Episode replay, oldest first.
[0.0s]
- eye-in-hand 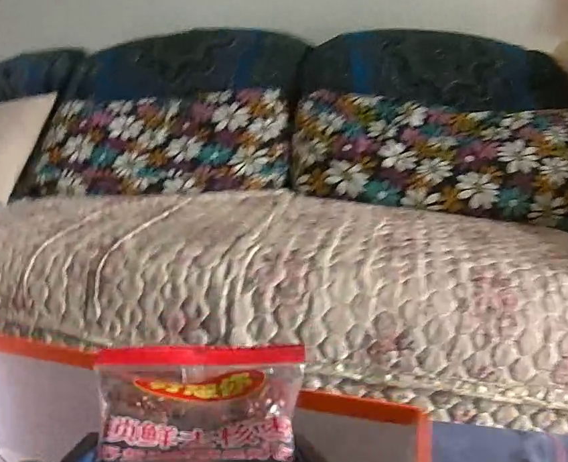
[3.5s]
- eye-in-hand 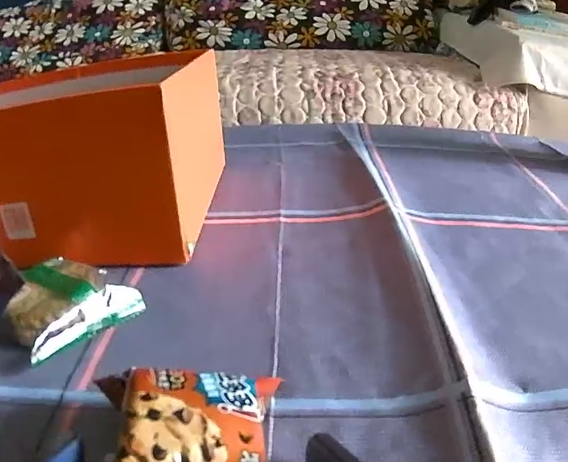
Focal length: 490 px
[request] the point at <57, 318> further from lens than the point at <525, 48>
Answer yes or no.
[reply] no
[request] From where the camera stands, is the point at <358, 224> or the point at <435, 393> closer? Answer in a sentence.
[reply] Of the point at <358, 224> and the point at <435, 393>, the camera is closer to the point at <435, 393>.
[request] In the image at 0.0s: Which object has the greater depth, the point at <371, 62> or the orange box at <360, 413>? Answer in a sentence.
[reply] Seen from the camera, of the point at <371, 62> and the orange box at <360, 413> the further one is the point at <371, 62>.
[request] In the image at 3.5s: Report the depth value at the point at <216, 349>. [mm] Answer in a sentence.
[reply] As far as I can tell, the point at <216, 349> is 210 mm from the camera.
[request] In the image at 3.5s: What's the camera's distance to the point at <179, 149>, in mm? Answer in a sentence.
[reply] The point at <179, 149> sits 262 mm from the camera.
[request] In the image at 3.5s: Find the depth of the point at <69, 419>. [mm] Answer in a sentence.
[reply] As far as I can tell, the point at <69, 419> is 171 mm from the camera.
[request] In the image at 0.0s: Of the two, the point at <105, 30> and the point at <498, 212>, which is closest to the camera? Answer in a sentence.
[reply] Looking at the point at <105, 30> and the point at <498, 212>, the camera sits closer to the point at <498, 212>.
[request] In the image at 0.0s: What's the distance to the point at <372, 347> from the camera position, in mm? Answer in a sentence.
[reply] Measured from the camera, the point at <372, 347> is 698 mm away.
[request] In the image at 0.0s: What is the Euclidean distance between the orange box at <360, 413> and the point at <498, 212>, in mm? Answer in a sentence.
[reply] Measured point to point, the orange box at <360, 413> and the point at <498, 212> are 981 mm apart.
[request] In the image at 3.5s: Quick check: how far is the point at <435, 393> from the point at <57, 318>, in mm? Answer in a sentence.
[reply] Between the point at <435, 393> and the point at <57, 318>, the distance is 163 mm.
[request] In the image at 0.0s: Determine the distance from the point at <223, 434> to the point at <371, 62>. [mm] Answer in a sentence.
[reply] A straight line from the point at <223, 434> to the point at <371, 62> would be 1355 mm long.
